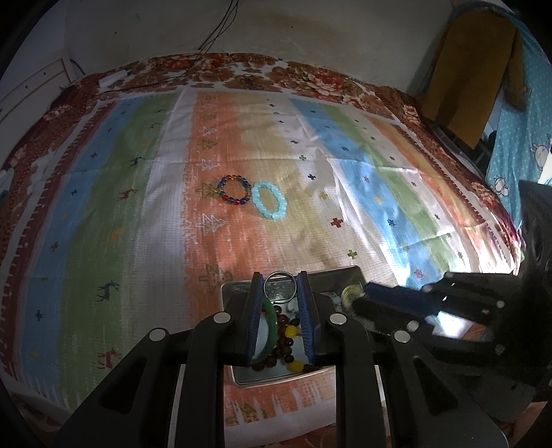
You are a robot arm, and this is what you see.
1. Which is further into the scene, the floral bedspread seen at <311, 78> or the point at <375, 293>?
Of the floral bedspread seen at <311, 78> and the point at <375, 293>, the more remote from the camera is the floral bedspread seen at <311, 78>.
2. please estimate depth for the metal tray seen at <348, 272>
The distance between the camera and the metal tray seen at <348, 272> comes out to 20.5 centimeters.
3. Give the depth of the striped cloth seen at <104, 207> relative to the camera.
The camera sees the striped cloth seen at <104, 207> at a depth of 24.7 centimeters.
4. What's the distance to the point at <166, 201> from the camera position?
The point at <166, 201> has a depth from the camera of 28.4 centimeters.
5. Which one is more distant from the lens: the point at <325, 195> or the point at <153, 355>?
In this photo, of the point at <325, 195> and the point at <153, 355>, the more distant one is the point at <325, 195>.
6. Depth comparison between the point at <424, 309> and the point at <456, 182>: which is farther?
Of the point at <424, 309> and the point at <456, 182>, the more remote from the camera is the point at <456, 182>.
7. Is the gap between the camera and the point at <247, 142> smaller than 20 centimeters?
no
